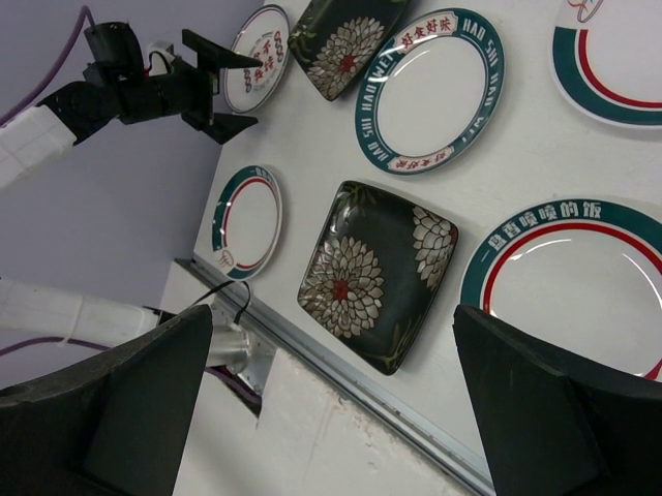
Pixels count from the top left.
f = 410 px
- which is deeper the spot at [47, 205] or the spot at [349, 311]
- The spot at [47, 205].
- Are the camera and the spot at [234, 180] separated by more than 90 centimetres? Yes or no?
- No.
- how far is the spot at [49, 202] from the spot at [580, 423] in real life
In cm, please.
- 83 centimetres.
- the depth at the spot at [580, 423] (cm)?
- 7 centimetres.
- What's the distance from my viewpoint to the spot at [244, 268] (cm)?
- 69 centimetres.
